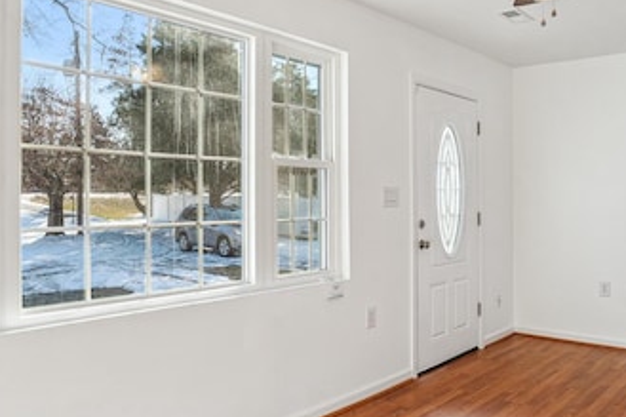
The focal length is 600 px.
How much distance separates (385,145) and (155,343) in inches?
80.2

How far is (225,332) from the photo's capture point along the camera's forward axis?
3056 mm

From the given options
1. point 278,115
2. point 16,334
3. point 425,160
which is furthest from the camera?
point 425,160

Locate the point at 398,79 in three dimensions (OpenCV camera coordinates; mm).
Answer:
(616, -912, 4180)

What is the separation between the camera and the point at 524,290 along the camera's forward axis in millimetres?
5529

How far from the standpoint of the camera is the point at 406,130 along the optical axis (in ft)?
13.9

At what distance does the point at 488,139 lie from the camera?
5197 mm

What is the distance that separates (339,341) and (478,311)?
1.84 metres

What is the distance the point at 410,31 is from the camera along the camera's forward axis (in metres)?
4.27

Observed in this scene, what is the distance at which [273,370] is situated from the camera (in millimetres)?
3279

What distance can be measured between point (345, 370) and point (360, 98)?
174 cm

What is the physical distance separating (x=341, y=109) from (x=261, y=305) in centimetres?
134

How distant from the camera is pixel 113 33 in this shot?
111 inches

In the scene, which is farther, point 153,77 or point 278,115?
point 278,115

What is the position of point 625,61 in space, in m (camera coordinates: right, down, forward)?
(2.68, -1.26, 4.87)

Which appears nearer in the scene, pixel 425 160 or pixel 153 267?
pixel 153 267

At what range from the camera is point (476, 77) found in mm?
5017

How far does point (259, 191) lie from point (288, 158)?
30cm

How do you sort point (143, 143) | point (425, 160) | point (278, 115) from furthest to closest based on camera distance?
point (425, 160) > point (278, 115) > point (143, 143)

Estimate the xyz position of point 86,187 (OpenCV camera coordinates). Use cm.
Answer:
(-96, -9, 269)

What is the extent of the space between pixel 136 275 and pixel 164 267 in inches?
5.9

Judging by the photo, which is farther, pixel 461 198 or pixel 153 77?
pixel 461 198

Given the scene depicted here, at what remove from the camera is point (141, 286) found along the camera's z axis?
9.49ft
